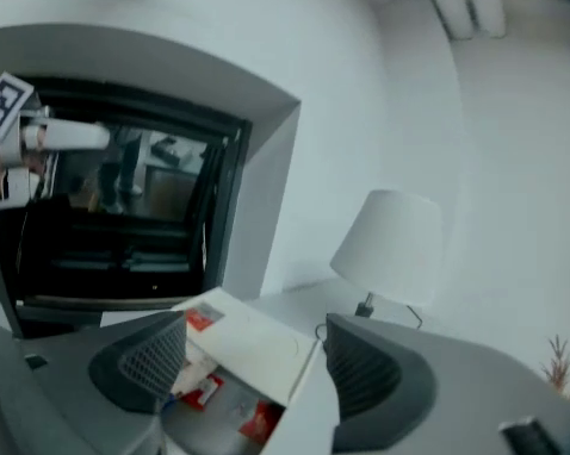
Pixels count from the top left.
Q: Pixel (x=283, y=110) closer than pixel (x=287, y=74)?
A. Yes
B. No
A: B.
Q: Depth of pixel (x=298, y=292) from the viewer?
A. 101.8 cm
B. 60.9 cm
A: B.
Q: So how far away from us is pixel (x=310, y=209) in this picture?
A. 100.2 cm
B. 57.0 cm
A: B.
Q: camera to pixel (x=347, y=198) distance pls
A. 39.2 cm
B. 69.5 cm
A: B.
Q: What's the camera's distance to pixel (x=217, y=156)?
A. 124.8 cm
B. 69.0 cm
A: B.
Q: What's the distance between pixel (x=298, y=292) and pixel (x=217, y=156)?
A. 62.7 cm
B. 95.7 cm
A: A.
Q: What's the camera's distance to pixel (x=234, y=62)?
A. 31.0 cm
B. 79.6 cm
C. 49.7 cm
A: A.
